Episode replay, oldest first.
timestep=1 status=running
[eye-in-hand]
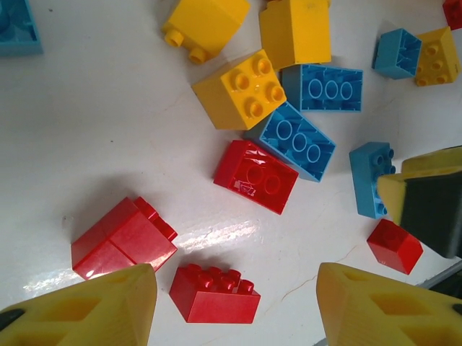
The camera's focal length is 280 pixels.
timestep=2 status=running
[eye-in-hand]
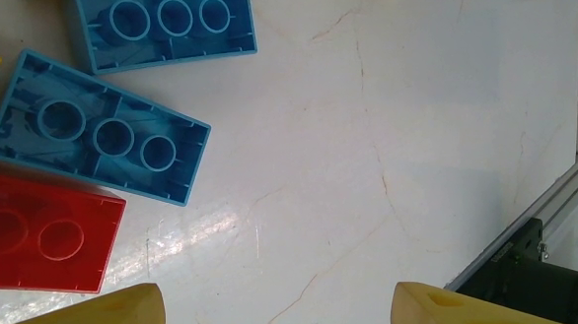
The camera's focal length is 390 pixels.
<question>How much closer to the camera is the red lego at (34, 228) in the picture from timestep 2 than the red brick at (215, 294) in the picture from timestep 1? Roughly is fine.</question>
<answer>50 millimetres.</answer>
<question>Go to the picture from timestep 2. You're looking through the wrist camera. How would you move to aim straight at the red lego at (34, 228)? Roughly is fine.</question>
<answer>72 millimetres left / 4 millimetres up.</answer>
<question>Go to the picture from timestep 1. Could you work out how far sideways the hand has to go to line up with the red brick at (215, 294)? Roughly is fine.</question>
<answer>11 millimetres left.</answer>
